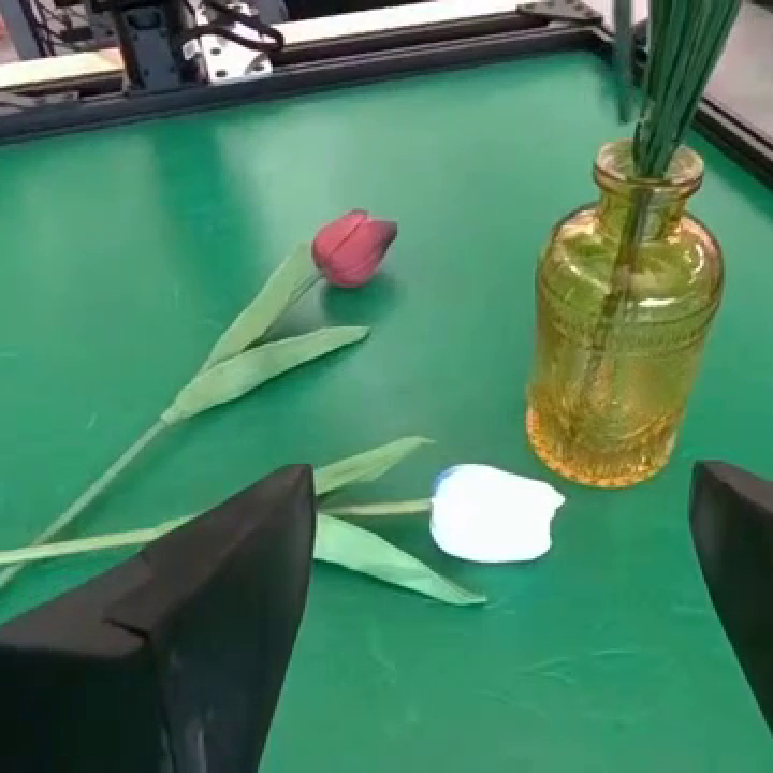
[INFO] wrist cam up-down from the gripper axis to the white bud: Down 8 centimetres.
[INFO] remaining stroke from fingertips to the yellow vase: 12 centimetres.
[INFO] fingers to the white bud forward along the tool axis: 12 centimetres.
[INFO] remaining stroke from fingertips to the rosebud: 27 centimetres.
[INFO] the rosebud left/right of gripper: Left.
[INFO] the yellow vase offset from gripper (L/R): Right 6 centimetres.
